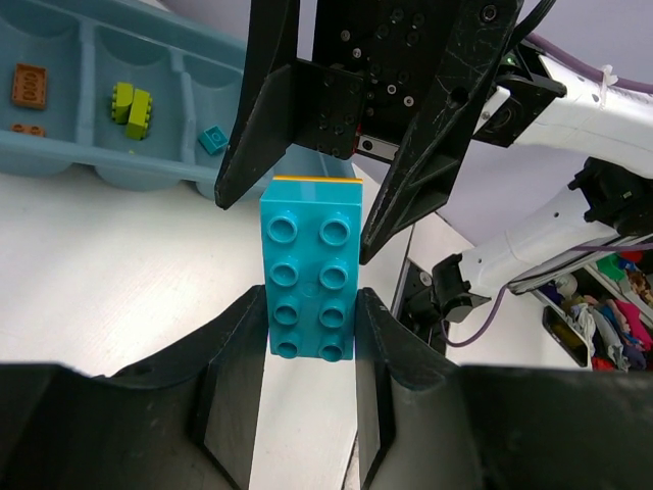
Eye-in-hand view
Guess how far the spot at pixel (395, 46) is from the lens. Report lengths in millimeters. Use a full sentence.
In camera coordinates, the spot at pixel (395, 46) has a depth of 191 mm.
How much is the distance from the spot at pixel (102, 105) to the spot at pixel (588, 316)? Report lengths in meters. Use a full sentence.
As the crow flies, the spot at pixel (102, 105) to the spot at pixel (588, 316) is 2.30 m.
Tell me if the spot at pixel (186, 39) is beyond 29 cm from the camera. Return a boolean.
True
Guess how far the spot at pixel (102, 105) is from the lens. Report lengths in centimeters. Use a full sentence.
The spot at pixel (102, 105) lies at roughly 53 cm from the camera.
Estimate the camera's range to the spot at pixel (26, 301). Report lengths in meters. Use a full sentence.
Relative to the camera, the spot at pixel (26, 301) sits at a depth of 0.39 m.
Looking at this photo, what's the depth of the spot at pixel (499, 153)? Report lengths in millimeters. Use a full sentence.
The camera is separated from the spot at pixel (499, 153) by 772 mm.
